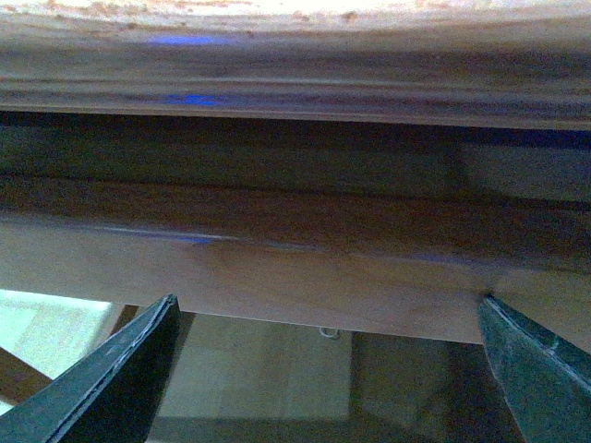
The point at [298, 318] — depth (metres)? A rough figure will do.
0.12 metres.
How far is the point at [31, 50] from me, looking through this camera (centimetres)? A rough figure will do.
6 centimetres.
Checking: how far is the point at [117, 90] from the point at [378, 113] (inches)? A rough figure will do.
2 inches.
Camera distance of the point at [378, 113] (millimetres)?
67 millimetres.
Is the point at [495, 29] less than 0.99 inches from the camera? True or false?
False.
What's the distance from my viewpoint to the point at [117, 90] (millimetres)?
68 millimetres.
